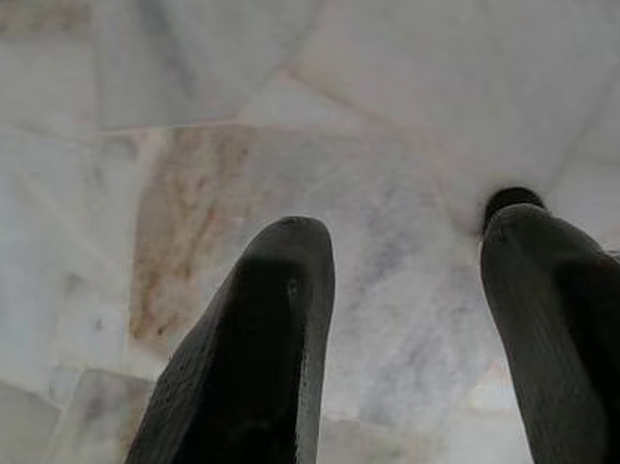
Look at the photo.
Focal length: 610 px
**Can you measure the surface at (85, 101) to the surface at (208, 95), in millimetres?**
173

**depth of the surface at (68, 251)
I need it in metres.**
0.815

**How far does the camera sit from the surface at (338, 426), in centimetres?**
72.8

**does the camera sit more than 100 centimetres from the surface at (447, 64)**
No

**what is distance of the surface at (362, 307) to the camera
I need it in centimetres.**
70.6

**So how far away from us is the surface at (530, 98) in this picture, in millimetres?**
631

